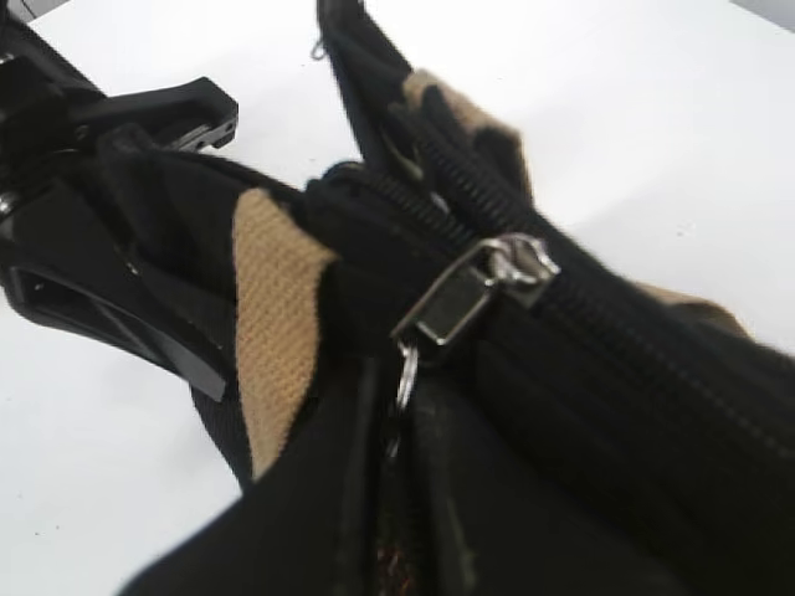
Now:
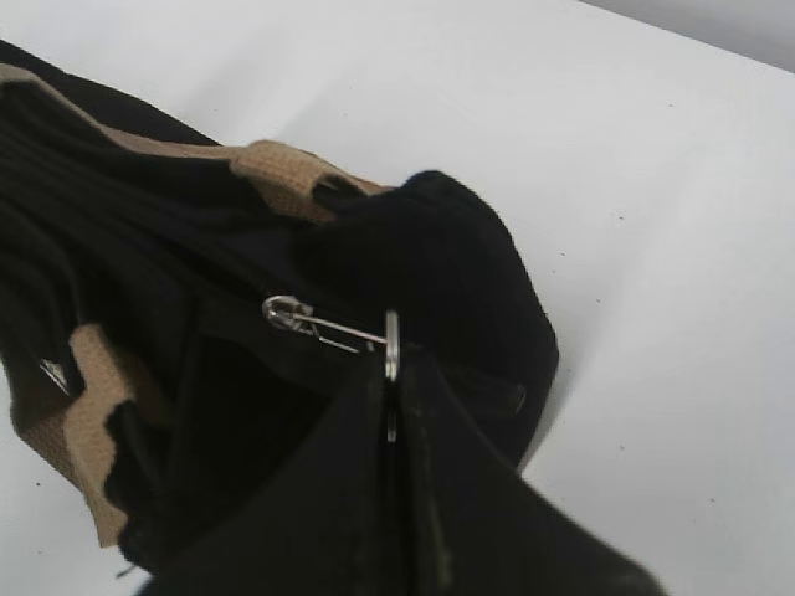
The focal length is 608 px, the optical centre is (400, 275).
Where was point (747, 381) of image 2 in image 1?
out of view
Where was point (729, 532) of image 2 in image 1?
out of view
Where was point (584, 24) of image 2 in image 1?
out of view
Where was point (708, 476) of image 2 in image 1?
out of view
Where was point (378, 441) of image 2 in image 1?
on the gripper
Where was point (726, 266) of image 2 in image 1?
out of view
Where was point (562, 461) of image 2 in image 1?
out of view
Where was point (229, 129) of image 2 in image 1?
hidden
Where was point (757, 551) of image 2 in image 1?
out of view
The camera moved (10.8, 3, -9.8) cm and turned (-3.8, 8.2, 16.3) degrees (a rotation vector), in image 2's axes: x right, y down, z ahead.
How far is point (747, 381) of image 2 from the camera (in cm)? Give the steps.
Same point in image 1: out of view, so can't triangulate
Depth ≈ 26.6 cm
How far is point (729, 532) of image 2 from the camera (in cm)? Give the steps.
Same point in image 1: out of view, so can't triangulate
Depth ≈ 25.3 cm
